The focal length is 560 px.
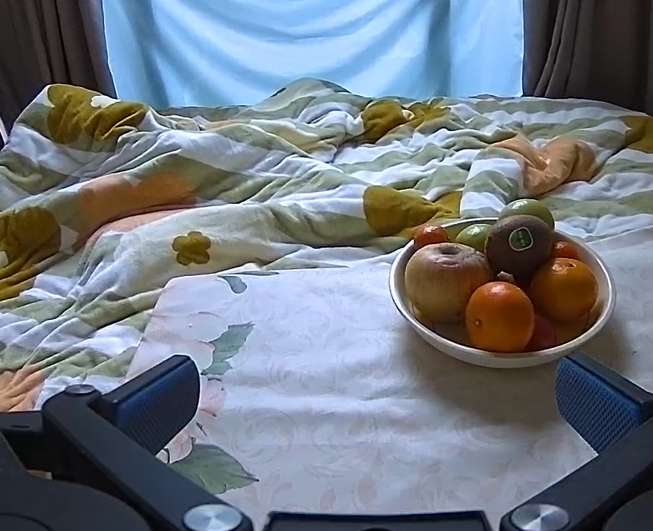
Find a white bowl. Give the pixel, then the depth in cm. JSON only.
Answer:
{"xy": [439, 336], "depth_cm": 40.5}

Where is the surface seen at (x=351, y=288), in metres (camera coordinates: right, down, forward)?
(0.023, 0.022, 0.519)

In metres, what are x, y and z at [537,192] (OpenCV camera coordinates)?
(0.390, -0.133, 0.973)

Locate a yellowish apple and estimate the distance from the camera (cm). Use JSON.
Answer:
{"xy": [446, 282], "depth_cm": 42.0}

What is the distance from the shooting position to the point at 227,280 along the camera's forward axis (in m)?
0.550

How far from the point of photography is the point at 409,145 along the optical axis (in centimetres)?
118.8

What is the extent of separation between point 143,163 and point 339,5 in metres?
0.833

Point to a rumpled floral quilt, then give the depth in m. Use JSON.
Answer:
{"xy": [152, 204], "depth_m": 1.004}

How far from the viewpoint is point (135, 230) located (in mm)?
916

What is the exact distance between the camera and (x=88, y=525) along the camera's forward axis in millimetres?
60

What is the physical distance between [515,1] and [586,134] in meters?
0.649

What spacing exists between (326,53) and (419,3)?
315 mm

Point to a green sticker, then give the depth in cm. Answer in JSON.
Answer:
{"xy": [519, 244], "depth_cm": 42.6}

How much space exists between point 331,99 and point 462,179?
0.502 m

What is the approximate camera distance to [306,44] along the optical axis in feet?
5.133

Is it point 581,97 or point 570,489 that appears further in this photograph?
point 581,97

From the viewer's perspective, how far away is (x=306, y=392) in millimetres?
419

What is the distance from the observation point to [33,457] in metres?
0.092

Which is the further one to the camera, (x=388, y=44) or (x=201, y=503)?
(x=388, y=44)

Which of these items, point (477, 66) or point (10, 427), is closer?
point (10, 427)

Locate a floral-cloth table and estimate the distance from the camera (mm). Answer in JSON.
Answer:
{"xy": [346, 383], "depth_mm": 424}

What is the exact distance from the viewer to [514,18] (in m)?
1.499
